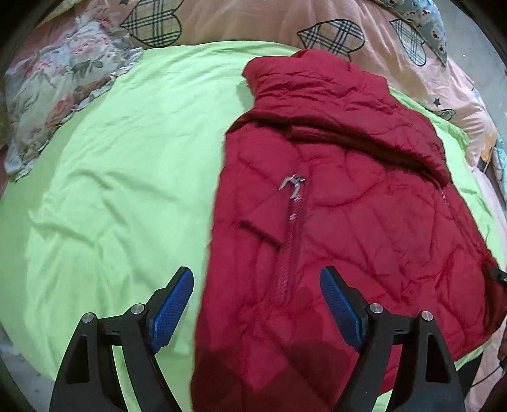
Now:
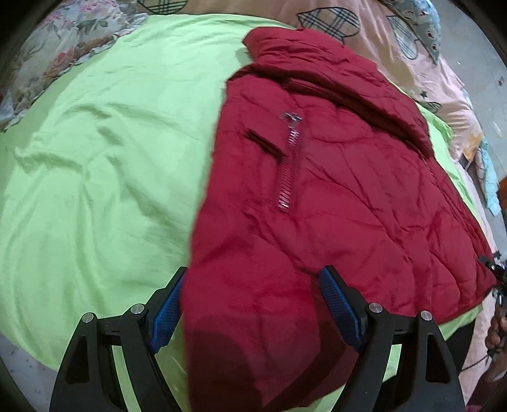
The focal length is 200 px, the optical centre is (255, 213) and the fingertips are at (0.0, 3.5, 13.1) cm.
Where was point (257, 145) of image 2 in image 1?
[253, 236]
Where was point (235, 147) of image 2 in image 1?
[229, 243]
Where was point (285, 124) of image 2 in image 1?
[286, 196]
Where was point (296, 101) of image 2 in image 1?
[300, 153]
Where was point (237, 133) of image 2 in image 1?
[231, 223]
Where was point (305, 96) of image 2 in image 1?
[310, 145]
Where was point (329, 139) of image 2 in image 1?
[334, 203]
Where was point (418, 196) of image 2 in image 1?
[431, 240]
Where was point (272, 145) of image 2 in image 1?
[268, 236]
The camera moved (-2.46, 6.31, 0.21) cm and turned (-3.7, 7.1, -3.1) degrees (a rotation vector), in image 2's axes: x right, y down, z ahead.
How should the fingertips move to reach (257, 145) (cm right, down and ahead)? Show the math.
Match in image 1: (253, 236)
Lens distortion: small
Corrected for the turn = (253, 236) rotated by (3.7, -7.1, 3.1) degrees = (227, 222)
Parallax in y = 222 − 145 = 77 px
Pixels from centre = 222 − 213 = 9 px
Depth = (focal length × move down − pixels from centre × move ahead) / parallax = (200 × 6.31 − 9 × 0.21) / 77 = (1262 − 1.89) / 77 = 1260.11 / 77 = 16.4 cm
Right of the camera = (x − centre x) × depth / focal length = (257 − 255) × 16.4 / 200 = 0.2 cm
Down from the camera = (y − centre y) × depth / focal length = (145 − 213) × 16.4 / 200 = -5.6 cm
Offset = (right, down, depth) − fingertips = (0.2, -5.6, 16.4) − (0.0, 3.5, 13.1) = (0.2, -9.1, 3.3) cm
Would the fingertips close on that exact spot? no
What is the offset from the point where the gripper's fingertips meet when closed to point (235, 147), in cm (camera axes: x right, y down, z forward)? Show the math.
Match in image 1: (229, 243)
Lens distortion: small
Corrected for the turn = (229, 243) rotated by (3.7, -7.1, 3.1) degrees = (202, 228)
Parallax in y = 228 − 147 = 81 px
Pixels from centre = 228 − 213 = 15 px
Depth = (focal length × move down − pixels from centre × move ahead) / parallax = (200 × 6.31 − 15 × 0.21) / 81 = (1262 − 3.15) / 81 = 1258.85 / 81 = 15.5 cm
Right of the camera ≈ -1.6 cm
Down from the camera ≈ -5.4 cm
Offset = (right, down, depth) − fingertips = (-1.6, -5.4, 15.5) − (0.0, 3.5, 13.1) = (-1.6, -8.9, 2.4) cm
Would the fingertips close on that exact spot? no
